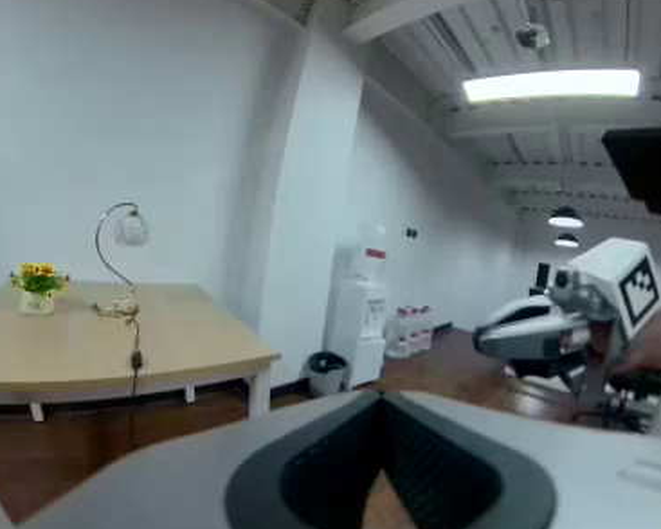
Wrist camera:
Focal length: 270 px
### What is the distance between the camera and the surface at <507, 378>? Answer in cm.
Roughly 239 cm

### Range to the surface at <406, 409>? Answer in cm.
Roughly 9 cm

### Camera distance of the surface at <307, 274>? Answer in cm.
Roughly 178 cm

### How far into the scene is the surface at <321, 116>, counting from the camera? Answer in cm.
Roughly 163 cm

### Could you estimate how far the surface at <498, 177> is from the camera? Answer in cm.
Roughly 414 cm

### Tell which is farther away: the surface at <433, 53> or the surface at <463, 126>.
The surface at <463, 126>

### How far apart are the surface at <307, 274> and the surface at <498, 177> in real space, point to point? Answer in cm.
Roughly 423 cm

